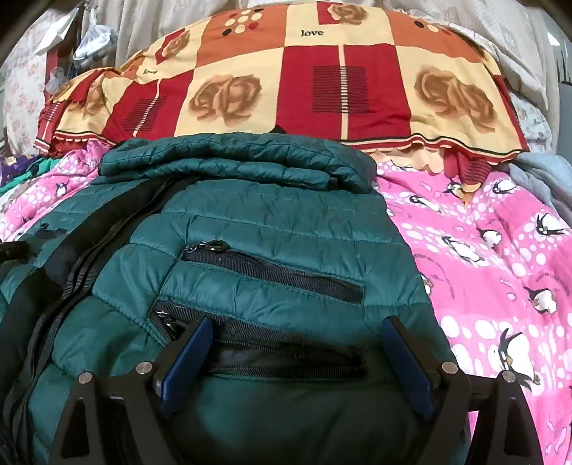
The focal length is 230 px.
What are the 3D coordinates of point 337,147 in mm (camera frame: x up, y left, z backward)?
(102, -60, -263)

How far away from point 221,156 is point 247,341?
0.685 feet

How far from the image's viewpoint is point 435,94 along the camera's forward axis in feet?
1.182

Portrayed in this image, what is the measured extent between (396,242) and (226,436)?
15.2 cm

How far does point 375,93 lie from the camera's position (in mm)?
399

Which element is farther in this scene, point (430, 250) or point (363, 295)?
point (430, 250)

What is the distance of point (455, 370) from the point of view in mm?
55

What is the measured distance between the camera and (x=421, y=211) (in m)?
0.283

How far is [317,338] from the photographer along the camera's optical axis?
9.7 cm

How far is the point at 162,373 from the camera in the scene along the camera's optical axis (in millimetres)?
60

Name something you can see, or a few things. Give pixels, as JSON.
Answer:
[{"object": "grey garment", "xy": [556, 189]}, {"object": "pink penguin-print quilt", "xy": [499, 260]}]

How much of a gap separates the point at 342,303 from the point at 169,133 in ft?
1.963

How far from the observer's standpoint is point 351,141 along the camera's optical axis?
0.420 meters

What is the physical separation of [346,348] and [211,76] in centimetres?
66.1

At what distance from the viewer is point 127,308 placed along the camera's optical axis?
0.305 ft

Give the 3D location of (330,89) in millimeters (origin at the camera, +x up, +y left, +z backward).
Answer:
(305, -89, -422)

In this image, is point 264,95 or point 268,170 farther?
point 264,95

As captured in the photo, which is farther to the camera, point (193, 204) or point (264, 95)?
point (264, 95)
